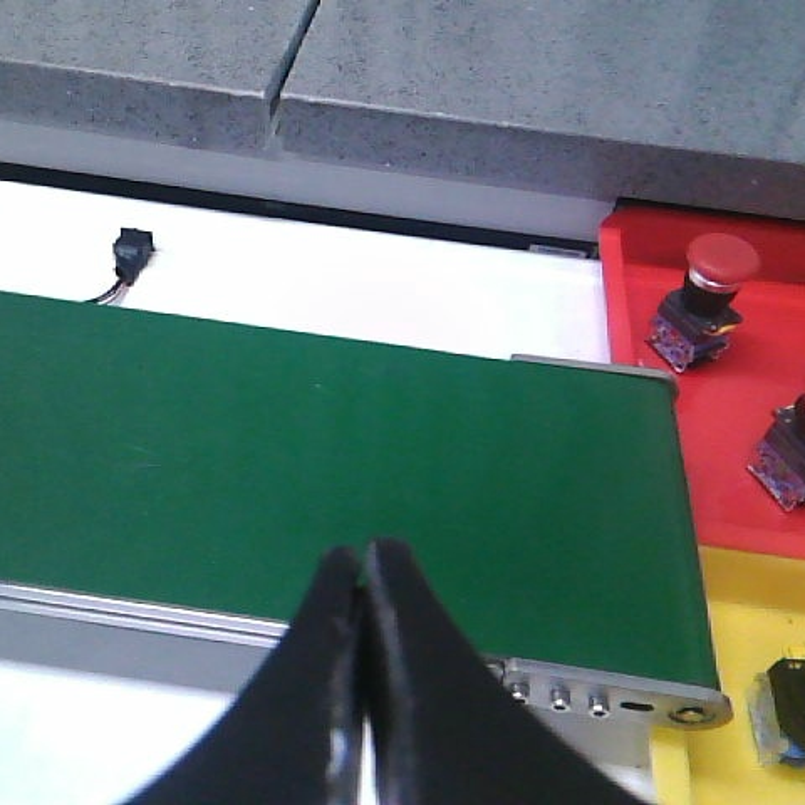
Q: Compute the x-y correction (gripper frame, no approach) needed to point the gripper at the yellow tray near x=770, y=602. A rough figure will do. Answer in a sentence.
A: The sideways and vertical offset from the gripper's axis to the yellow tray near x=770, y=602 is 7 inches to the right and 6 inches down.
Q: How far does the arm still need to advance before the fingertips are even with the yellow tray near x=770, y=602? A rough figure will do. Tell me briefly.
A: 9 inches more.
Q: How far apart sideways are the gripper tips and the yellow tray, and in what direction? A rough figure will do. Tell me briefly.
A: Roughly 7 inches to the right for the yellow tray.
